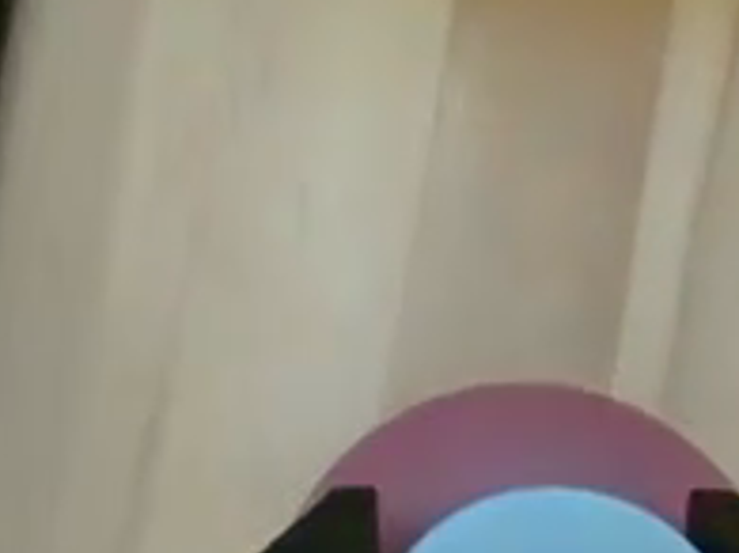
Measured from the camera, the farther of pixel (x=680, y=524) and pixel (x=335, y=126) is pixel (x=335, y=126).
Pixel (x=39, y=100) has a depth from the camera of 11.1 in.
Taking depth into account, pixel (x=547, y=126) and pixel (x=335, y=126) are 1.8 in apart.
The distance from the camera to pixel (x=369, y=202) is 10.5 in.
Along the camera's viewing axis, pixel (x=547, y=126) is 10.4 in out.
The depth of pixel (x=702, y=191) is 10.1 in.
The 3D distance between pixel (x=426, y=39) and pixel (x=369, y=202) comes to 1.5 in.
